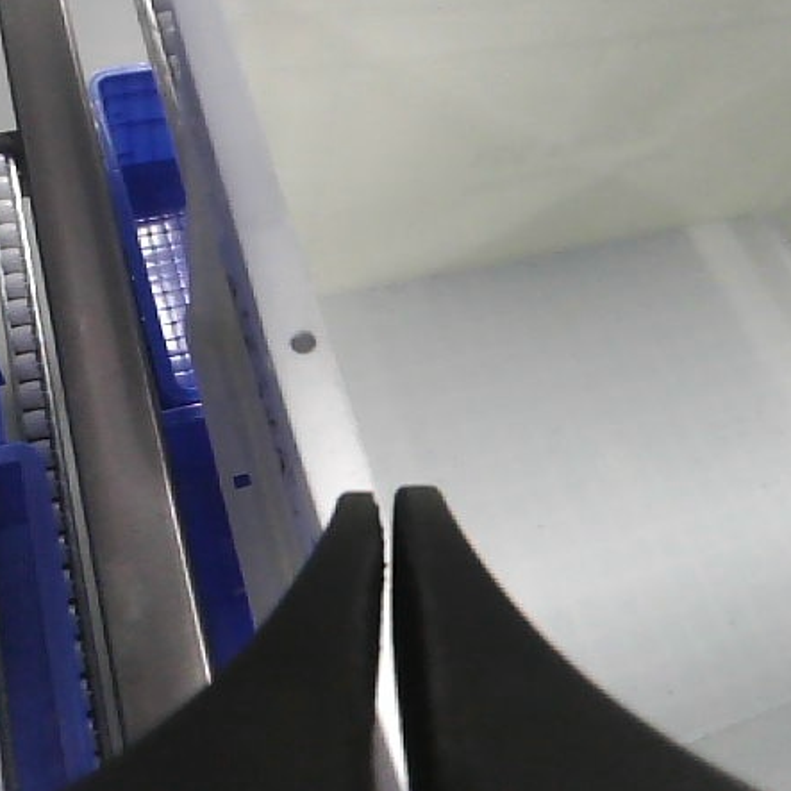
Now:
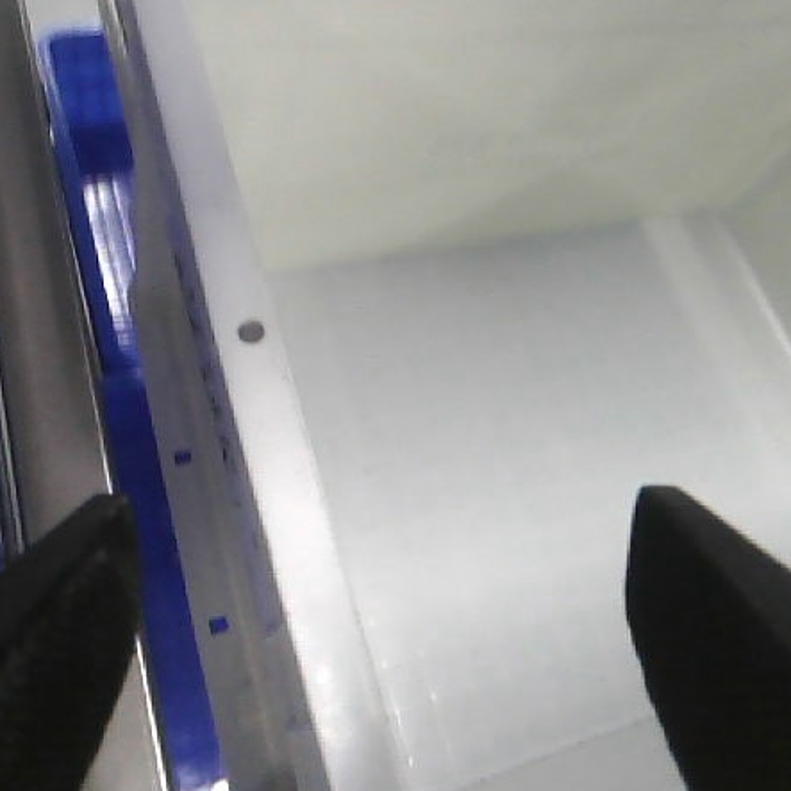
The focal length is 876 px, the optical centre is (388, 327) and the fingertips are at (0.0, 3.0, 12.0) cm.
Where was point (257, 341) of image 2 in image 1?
[309, 351]
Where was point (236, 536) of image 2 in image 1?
[297, 548]
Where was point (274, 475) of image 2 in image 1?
[330, 478]
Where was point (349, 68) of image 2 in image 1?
[389, 89]
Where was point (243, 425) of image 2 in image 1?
[299, 432]
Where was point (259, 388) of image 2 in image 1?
[313, 396]
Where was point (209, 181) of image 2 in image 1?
[260, 201]
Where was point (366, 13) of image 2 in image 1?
[404, 34]
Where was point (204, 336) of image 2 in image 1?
[259, 351]
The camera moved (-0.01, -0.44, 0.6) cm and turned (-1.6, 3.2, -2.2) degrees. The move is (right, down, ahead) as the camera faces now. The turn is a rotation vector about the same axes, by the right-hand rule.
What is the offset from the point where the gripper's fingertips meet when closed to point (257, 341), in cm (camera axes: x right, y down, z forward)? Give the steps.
In image 1: (309, 351)
Lens distortion: small
With the camera's turn undone = (309, 351) rotated by (1.6, -3.2, 2.2) degrees = (259, 323)
Disparity in y = 323 - 341 = -18 px
Pixels from centre = 323 - 327 = -4 px
Depth = (focal length * move down - pixels from centre * move ahead) / disparity = (876 * (-0.44) - (-4) * 0.6) / (-18) = (-385.44 - (-2.4)) / (-18) = -383.04 / (-18) = 21.3 cm
Right of the camera = (x - centre x) * depth / focal length = (257 - 388) * 21.3 / 876 = -3.2 cm
Down from the camera = (y - centre y) * depth / focal length = (341 - 327) * 21.3 / 876 = 0.3 cm
From the fingertips = (right, down, depth) - fingertips = (-3.2, 0.3, 21.3) - (0.0, 3.0, 12.0) = (-3.2, -2.7, 9.3) cm
Between the fingers? no
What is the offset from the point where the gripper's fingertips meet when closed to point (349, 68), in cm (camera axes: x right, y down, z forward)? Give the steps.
In image 1: (389, 89)
Lens distortion: small
With the camera's turn undone = (389, 89) rotated by (1.6, -3.2, 2.2) degrees = (350, 61)
Disparity in y = 61 - 68 = -7 px, too small to triangulate
Depth by eye: about 33.4 cm
Right of the camera = (x - centre x) * depth / focal length = (349 - 388) * 33.4 / 876 = -1.5 cm
Down from the camera = (y - centre y) * depth / focal length = (68 - 327) * 33.4 / 876 = -9.9 cm
From the fingertips = (right, down, depth) - fingertips = (-1.5, -9.9, 33.4) - (0.0, 3.0, 12.0) = (-1.5, -12.9, 21.4) cm
Between the fingers? no
